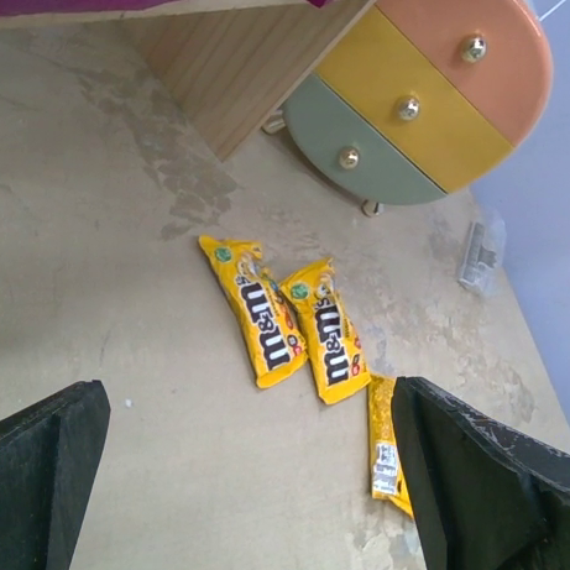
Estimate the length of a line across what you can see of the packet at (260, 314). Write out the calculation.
True size ≈ 12.3 cm
Edges: (230, 240), (286, 378)
Apparent size = √((286 - 230)² + (378 - 240)²) = 149 px
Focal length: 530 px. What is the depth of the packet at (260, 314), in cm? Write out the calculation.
Depth = focal length · true size / apparent size = 530 · 12.3 / 149 = 43.8 cm
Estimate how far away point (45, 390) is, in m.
0.323
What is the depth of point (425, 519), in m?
0.122
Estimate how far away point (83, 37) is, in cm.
46.5
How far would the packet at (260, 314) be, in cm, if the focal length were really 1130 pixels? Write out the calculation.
Depth = focal length · true size / apparent size = 1130 · 12.3 / 149 = 93.3 cm
